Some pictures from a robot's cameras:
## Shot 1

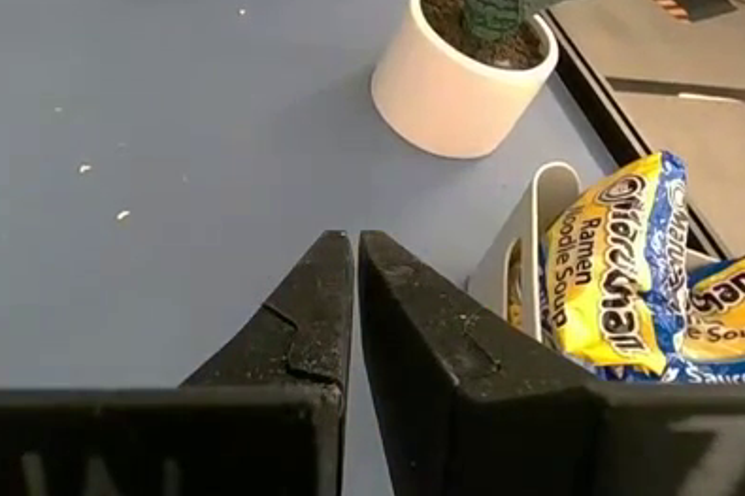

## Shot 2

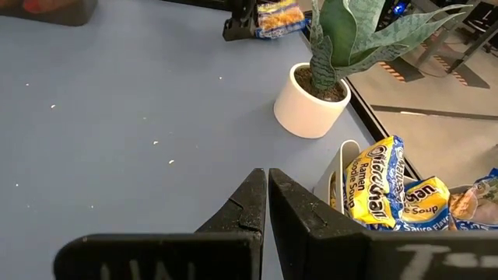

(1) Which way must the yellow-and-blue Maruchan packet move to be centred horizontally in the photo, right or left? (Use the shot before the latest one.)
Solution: Left
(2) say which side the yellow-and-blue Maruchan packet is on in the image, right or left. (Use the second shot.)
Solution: Right
